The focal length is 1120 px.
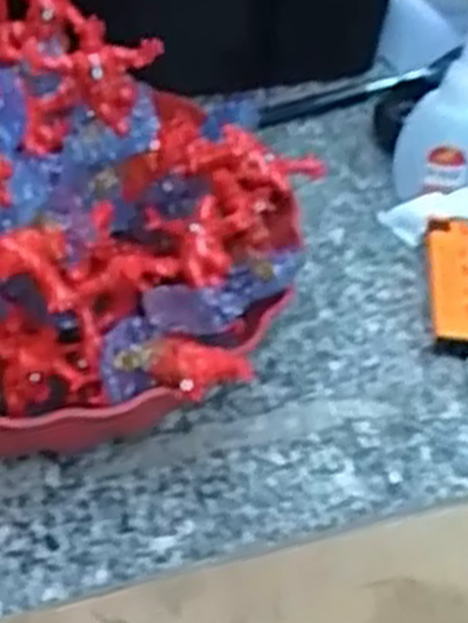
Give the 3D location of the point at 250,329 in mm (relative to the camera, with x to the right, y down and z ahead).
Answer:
(6, 7, 443)

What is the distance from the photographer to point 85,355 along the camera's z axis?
0.435m

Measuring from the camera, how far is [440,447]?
1.548 ft

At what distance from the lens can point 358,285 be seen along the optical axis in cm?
54.6

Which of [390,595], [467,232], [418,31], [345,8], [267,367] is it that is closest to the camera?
[390,595]

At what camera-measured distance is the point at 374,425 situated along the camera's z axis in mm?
477

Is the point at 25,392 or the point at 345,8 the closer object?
the point at 25,392

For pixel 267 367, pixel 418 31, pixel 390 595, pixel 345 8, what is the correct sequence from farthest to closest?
pixel 418 31 > pixel 345 8 > pixel 267 367 > pixel 390 595

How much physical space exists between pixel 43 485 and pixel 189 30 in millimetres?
290

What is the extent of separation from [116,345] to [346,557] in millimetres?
112

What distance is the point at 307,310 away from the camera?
0.529 metres

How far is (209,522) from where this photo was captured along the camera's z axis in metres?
0.432

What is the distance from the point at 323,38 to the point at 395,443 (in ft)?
0.926

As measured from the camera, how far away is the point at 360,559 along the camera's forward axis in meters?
0.414

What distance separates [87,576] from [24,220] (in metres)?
0.131

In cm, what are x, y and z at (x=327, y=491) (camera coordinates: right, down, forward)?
(3.6, 7.0, 45.0)

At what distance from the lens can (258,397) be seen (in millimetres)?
483

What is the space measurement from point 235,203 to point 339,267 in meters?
0.125

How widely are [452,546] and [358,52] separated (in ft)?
1.157

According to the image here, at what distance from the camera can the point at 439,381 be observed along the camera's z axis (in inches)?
19.71

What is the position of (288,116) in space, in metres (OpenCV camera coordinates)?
(0.032, -0.113, 0.650)

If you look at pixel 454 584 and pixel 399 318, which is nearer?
pixel 454 584

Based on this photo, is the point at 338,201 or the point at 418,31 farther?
the point at 418,31
